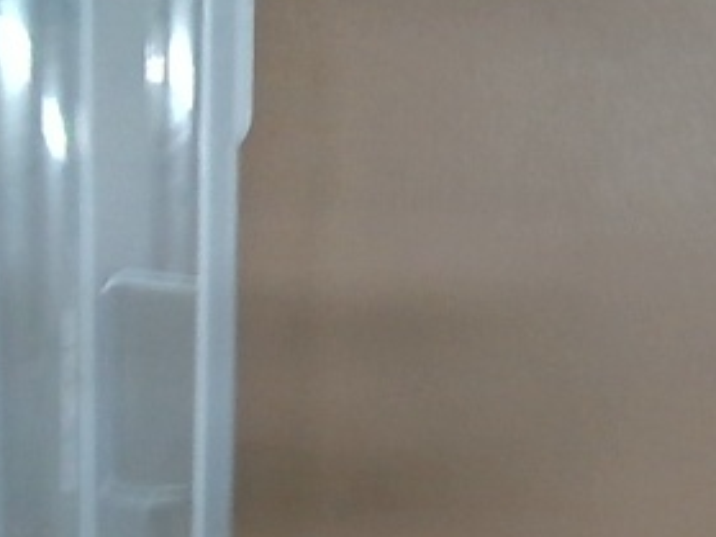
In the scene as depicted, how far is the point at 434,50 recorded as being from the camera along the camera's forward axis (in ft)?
1.732

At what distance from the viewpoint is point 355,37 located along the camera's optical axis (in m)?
0.535

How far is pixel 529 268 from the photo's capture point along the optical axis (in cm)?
52.7

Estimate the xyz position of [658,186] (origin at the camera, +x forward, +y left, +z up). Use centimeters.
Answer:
(51.2, -15.7, 4.3)

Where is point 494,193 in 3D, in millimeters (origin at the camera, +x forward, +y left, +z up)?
(528, -73, 39)

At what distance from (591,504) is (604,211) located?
16.0cm

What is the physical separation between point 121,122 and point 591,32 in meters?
0.236

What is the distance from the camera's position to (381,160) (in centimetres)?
53.7

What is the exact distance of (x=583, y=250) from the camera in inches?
20.53

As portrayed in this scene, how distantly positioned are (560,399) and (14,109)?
30.9 cm

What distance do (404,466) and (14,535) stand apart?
20.5 cm

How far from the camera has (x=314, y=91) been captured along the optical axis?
54.0 cm

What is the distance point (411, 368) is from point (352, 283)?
0.056 metres

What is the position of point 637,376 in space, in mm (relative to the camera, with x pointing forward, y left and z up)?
(520, -151, -58)

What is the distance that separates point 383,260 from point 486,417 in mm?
102

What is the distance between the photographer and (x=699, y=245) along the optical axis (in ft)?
1.673

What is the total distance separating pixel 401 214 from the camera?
1.762ft

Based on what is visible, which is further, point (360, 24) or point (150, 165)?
point (360, 24)

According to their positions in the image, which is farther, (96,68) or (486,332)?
(486,332)

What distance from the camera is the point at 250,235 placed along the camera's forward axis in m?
0.550
